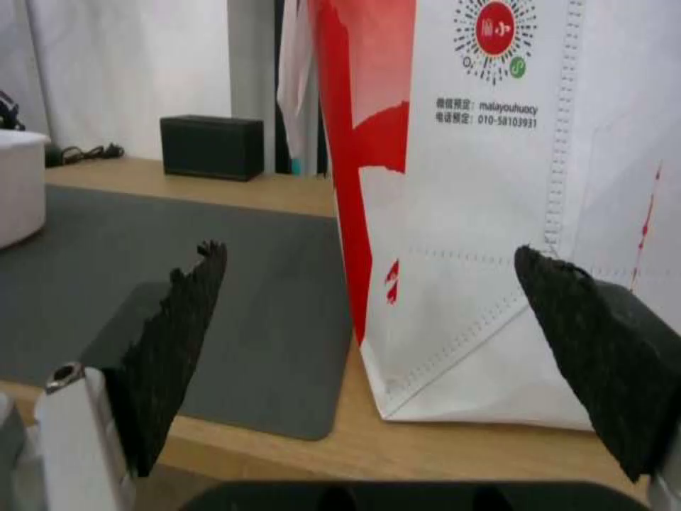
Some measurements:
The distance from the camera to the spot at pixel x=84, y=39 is 89.3 cm.
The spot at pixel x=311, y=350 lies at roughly 31.3 cm from the camera.
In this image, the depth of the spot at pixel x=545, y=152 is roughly 19.8 cm.
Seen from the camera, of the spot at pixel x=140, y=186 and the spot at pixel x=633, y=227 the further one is the spot at pixel x=140, y=186.
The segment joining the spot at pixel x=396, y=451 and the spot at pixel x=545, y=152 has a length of 16.8 cm.
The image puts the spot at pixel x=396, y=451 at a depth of 23.3 cm.
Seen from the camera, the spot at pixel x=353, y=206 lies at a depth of 24.8 cm.
